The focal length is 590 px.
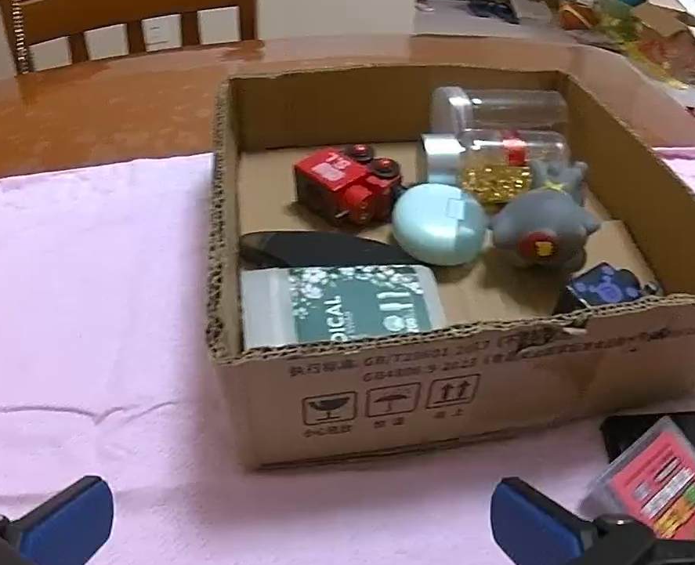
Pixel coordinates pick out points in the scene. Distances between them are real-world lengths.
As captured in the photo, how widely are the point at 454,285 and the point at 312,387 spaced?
0.127m

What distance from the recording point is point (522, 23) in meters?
3.142

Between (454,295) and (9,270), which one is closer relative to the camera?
(454,295)

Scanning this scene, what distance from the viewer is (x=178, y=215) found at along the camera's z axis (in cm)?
36.6

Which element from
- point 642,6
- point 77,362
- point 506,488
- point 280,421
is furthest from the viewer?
point 642,6

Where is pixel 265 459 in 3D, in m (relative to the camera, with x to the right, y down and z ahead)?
(-0.034, 0.073, 0.231)

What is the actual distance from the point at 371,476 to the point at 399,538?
31mm

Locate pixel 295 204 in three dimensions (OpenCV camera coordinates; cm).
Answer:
(-3.1, -4.8, 35.5)

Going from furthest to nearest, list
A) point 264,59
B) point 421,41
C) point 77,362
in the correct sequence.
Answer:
1. point 421,41
2. point 264,59
3. point 77,362

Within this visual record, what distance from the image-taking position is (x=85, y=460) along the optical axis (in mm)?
235

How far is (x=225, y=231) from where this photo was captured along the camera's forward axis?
0.811 ft

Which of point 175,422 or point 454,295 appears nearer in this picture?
point 175,422

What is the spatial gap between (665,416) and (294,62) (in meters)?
0.474

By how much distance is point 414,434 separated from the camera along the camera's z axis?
237mm

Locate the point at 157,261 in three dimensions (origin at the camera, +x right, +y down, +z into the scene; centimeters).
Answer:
(-11.2, -1.4, 33.3)

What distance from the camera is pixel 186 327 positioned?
11.66 inches

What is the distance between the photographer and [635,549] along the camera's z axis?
7.9 cm

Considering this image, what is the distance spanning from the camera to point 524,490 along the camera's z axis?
0.123 m

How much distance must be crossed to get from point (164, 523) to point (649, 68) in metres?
3.385

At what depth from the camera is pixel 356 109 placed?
1.306 feet

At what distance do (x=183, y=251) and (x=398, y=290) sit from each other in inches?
6.09

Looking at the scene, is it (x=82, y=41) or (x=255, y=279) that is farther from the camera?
(x=82, y=41)

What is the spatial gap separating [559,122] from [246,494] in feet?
1.029
